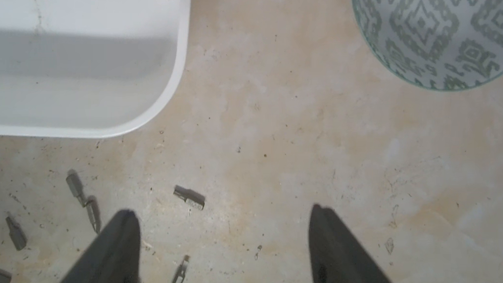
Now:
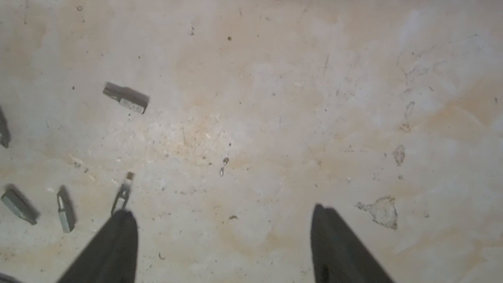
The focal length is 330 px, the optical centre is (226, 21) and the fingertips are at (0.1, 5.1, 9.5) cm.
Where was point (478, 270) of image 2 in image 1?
out of view
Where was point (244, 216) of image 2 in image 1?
out of view
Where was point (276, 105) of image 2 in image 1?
[298, 205]
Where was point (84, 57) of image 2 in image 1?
[161, 166]
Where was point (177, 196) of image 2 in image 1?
[222, 275]
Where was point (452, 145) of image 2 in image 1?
[428, 238]
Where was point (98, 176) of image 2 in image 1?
[162, 257]
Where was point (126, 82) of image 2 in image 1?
[190, 185]
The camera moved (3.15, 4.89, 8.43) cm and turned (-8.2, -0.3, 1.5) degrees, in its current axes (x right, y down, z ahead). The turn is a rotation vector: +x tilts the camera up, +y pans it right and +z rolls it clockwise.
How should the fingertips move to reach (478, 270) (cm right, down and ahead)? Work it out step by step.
Match in image 1: out of view, so can't triangulate
Depth: about 21.2 cm
Right of the camera: about 16.3 cm
Down from the camera: about 14.9 cm
Offset = (right, down, depth) - fingertips = (16.3, 14.9, 21.2) - (0.1, 5.1, 9.5) = (16.2, 9.8, 11.7) cm
Between the fingers? no
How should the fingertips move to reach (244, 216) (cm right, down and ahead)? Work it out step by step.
Match in image 1: out of view, so can't triangulate
Depth: about 20.0 cm
Right of the camera: about 1.1 cm
Down from the camera: about 11.0 cm
Offset = (right, down, depth) - fingertips = (1.1, 11.0, 20.0) - (0.1, 5.1, 9.5) = (1.0, 5.9, 10.5) cm
Between the fingers? no
